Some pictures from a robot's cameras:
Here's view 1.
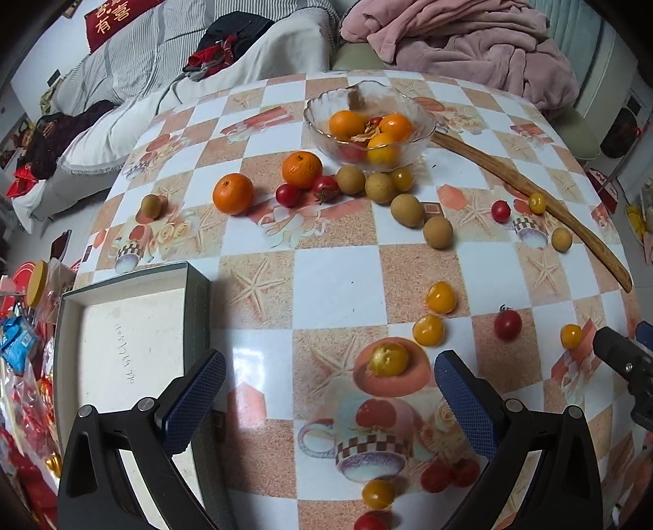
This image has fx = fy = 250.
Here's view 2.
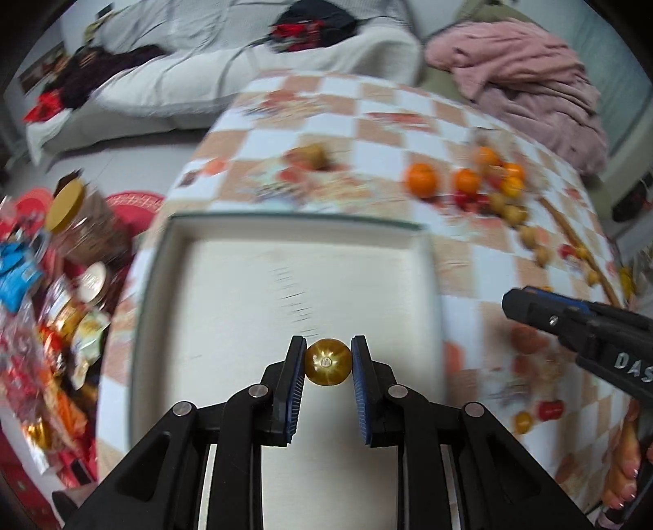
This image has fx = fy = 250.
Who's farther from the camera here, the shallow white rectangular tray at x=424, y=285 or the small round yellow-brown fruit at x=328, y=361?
The shallow white rectangular tray.
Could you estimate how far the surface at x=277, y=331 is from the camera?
Approx. 17.6cm.
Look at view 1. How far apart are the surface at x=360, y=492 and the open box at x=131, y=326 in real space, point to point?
Approx. 23.5cm.
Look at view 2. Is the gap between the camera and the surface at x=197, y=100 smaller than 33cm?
No.
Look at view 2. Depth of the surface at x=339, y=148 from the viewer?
Approx. 26.8cm.
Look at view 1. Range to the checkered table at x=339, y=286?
Approx. 18.4cm.
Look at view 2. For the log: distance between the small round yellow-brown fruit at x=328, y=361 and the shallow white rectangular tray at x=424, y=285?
Approx. 11.7cm.
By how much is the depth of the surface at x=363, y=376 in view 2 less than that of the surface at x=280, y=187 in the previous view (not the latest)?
11.6cm.
